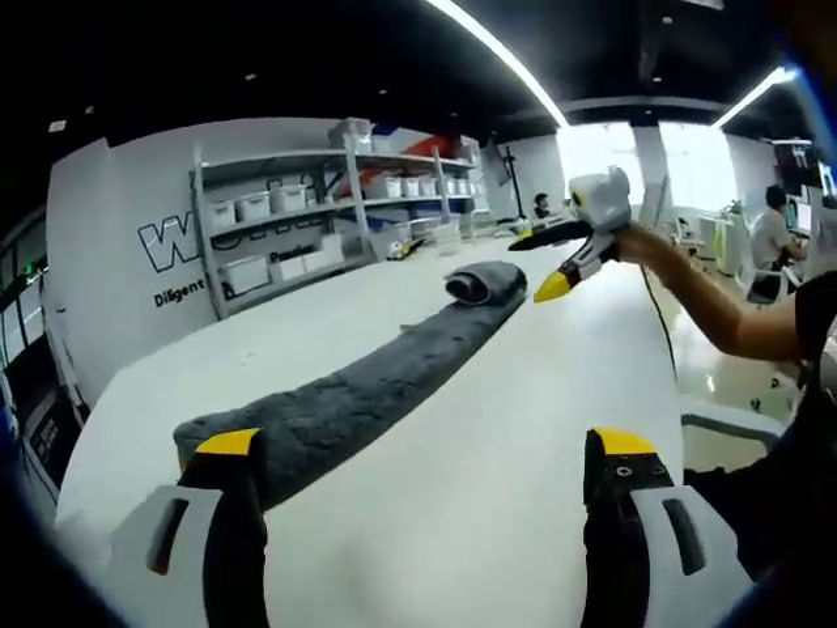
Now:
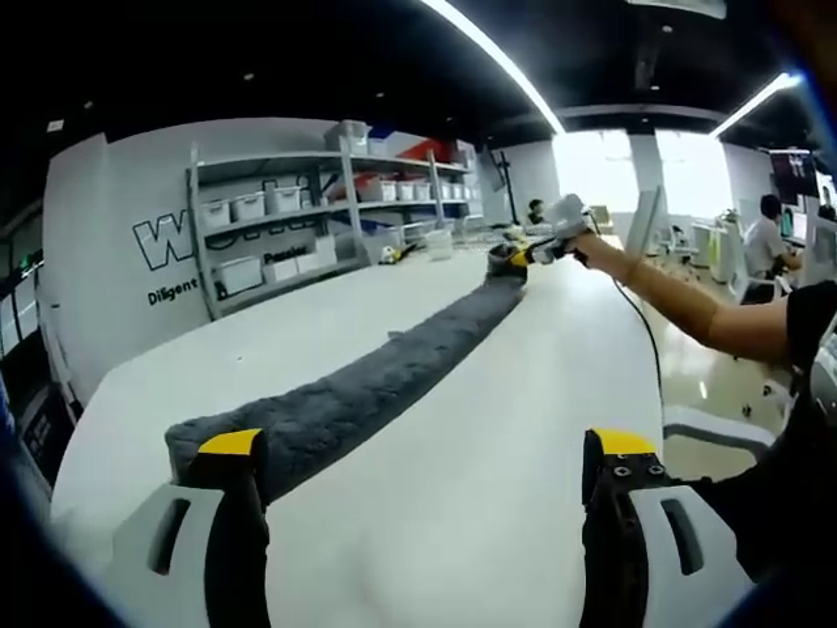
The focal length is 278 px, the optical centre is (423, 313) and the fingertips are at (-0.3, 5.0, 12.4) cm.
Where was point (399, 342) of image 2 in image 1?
[413, 334]
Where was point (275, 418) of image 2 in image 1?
[289, 412]
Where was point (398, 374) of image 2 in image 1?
[415, 366]
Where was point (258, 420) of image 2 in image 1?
[271, 416]
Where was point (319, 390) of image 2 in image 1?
[333, 384]
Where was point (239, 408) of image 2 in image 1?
[252, 404]
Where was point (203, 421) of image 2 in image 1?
[213, 419]
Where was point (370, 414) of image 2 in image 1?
[387, 406]
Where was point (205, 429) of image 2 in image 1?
[214, 427]
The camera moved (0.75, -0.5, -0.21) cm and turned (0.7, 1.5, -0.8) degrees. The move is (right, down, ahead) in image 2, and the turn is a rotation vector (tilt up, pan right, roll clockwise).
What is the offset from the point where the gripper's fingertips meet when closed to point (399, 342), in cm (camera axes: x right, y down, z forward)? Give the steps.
Same point in image 1: (413, 334)
Lens distortion: small
With the camera's turn undone = (413, 334) rotated by (-0.7, -1.5, 0.8) degrees = (405, 337)
Parallax in x = 405 - 399 = 6 px, too small to triangulate
Depth by eye: about 34.9 cm
Right of the camera = (x - centre x) * depth / focal length = (399 - 423) * 34.9 / 278 = -3.0 cm
Down from the camera = (y - centre y) * depth / focal length = (342 - 313) * 34.9 / 278 = 3.6 cm
From the fingertips = (right, down, depth) - fingertips = (-3.0, 3.6, 34.9) - (-0.3, 5.0, 12.4) = (-2.7, -1.4, 22.5) cm
Between the fingers? no
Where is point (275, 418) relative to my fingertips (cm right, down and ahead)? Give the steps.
Same point in image 1: (289, 412)
Lens distortion: too large to triangulate
Depth by eye: about 20.6 cm
Right of the camera: about -13.0 cm
Down from the camera: about 9.2 cm
From the fingertips = (right, down, depth) - fingertips = (-13.0, 9.2, 20.6) - (-0.3, 5.0, 12.4) = (-12.7, 4.2, 8.2) cm
Between the fingers? no
